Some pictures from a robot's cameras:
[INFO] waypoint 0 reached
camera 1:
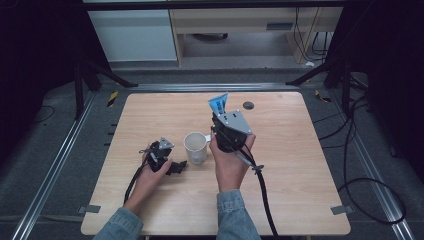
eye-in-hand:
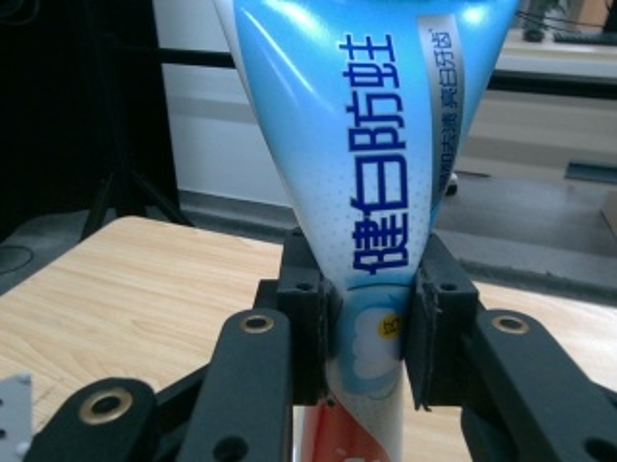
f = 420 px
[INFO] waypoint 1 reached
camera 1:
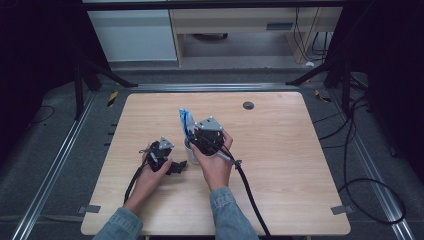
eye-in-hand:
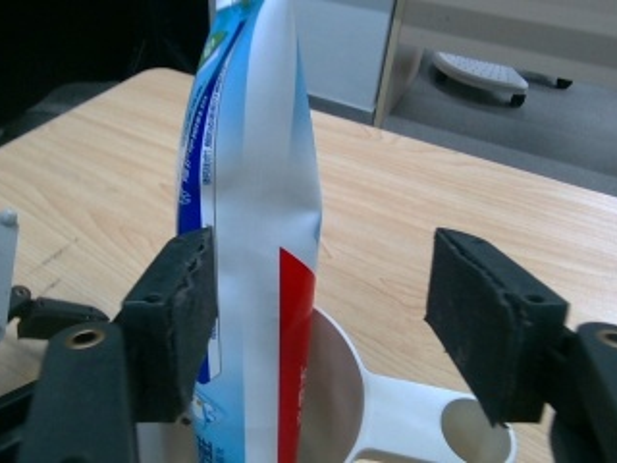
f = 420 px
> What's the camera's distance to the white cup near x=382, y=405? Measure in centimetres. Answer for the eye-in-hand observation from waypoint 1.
12.4
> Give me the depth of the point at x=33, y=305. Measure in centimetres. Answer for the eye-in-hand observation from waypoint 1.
20.4
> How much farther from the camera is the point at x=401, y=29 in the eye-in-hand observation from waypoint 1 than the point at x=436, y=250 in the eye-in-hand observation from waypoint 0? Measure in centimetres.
126.4
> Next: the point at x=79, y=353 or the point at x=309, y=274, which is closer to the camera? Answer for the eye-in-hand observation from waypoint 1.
point at x=79, y=353
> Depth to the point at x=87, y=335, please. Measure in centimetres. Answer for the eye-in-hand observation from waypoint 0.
41.2
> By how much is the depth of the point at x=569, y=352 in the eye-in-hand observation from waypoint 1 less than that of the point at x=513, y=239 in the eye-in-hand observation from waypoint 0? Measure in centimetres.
159.2
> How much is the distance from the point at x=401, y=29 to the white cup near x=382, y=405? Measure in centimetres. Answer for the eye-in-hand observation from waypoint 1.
143.9
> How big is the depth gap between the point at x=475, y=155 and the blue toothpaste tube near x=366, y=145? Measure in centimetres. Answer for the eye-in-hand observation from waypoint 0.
134.7
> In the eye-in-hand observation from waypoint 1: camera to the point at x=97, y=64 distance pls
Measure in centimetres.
143.8
